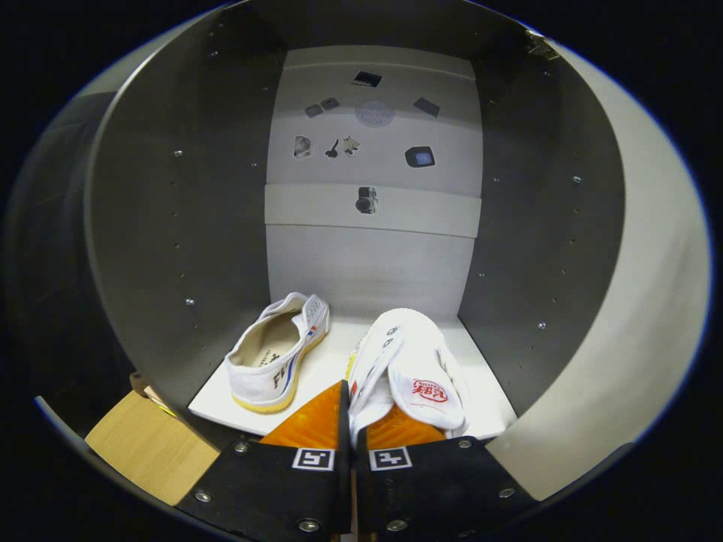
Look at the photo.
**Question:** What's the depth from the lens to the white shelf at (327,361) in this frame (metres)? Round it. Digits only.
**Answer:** 0.29

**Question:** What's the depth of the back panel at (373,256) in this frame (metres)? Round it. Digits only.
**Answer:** 0.39

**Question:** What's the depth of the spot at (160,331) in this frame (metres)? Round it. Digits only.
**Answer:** 0.15

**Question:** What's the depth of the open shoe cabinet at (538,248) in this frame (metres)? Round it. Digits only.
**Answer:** 0.21

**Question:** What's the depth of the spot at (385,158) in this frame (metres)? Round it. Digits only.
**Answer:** 0.35

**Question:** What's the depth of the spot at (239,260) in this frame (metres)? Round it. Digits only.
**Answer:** 0.30

